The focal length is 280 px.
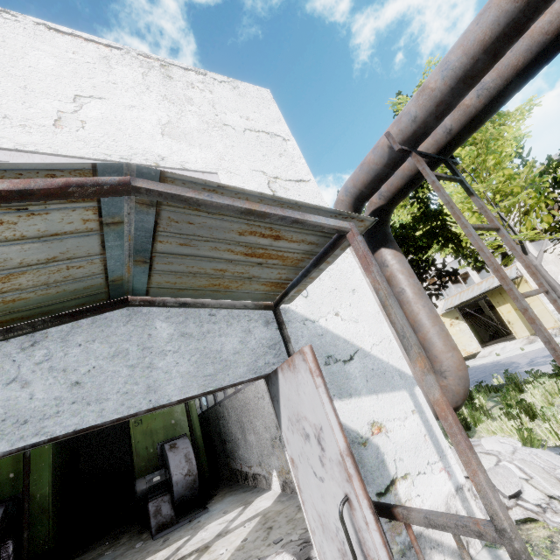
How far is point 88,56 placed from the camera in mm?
4160

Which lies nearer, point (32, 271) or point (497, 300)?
point (32, 271)

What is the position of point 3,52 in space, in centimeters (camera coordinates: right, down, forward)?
(-347, -285, 351)

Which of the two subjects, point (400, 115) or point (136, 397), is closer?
point (136, 397)

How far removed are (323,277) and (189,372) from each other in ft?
7.11

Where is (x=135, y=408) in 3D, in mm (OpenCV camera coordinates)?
(-1176, 1041, 2273)

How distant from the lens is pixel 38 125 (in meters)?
3.21

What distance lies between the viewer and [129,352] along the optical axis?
2457 mm

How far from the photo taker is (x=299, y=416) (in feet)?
7.06

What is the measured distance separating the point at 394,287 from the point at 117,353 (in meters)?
5.02

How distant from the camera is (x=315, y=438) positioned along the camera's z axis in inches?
76.8

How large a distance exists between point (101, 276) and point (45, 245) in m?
0.55

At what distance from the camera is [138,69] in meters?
4.51

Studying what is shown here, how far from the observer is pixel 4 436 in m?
1.89

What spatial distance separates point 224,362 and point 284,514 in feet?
15.2

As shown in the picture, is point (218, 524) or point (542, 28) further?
point (218, 524)

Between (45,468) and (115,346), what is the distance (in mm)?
8328

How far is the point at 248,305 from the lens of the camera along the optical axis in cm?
305

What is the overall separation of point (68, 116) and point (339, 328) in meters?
4.27

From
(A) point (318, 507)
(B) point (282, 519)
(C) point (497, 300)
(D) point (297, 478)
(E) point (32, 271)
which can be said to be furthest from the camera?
(C) point (497, 300)

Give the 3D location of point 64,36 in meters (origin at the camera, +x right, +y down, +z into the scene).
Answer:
(-3.20, -3.61, 4.15)

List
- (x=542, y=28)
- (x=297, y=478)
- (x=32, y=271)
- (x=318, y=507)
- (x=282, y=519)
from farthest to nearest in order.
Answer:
(x=282, y=519), (x=542, y=28), (x=297, y=478), (x=318, y=507), (x=32, y=271)

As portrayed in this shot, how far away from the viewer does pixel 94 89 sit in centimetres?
387
